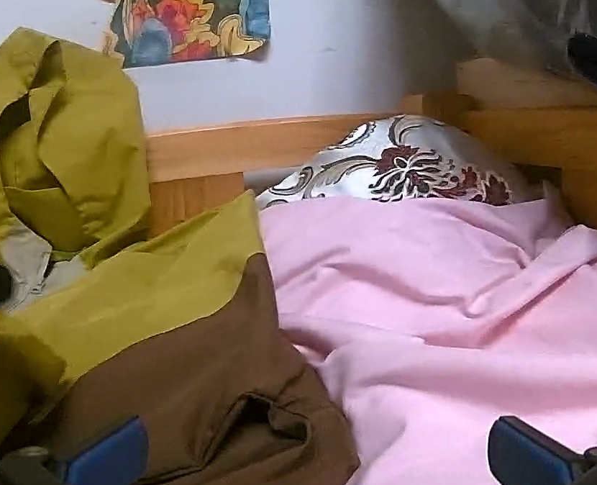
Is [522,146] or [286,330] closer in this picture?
[286,330]

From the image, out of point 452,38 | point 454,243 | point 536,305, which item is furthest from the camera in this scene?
point 452,38

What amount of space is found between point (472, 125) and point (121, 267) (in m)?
0.413

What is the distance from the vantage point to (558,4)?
29.1 cm

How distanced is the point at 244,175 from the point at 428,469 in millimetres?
438

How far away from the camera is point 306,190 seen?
0.506 m

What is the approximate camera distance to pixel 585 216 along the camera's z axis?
41.9 cm

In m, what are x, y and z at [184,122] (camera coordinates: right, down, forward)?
(-0.142, -0.150, 0.644)

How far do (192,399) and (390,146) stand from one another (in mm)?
294

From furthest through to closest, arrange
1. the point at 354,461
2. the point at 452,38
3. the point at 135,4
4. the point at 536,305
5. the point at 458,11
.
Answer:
the point at 452,38, the point at 135,4, the point at 458,11, the point at 536,305, the point at 354,461

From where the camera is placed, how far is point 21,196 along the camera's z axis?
499 mm

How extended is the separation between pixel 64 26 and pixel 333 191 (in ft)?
1.353

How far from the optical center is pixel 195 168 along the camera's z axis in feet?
1.926

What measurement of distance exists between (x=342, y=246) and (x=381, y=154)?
143 millimetres

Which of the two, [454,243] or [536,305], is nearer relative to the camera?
[536,305]

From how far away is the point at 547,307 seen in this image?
29.6 centimetres

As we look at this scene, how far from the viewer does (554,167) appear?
1.484 feet

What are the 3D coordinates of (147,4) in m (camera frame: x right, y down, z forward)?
(-0.190, -0.301, 0.605)

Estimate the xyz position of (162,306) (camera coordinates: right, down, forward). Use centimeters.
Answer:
(-10.3, 4.7, 39.3)

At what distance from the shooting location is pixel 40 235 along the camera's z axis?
1.722ft

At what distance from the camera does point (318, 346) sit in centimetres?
32.3

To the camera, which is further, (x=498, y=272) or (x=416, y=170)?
(x=416, y=170)

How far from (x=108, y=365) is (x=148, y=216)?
0.780 ft
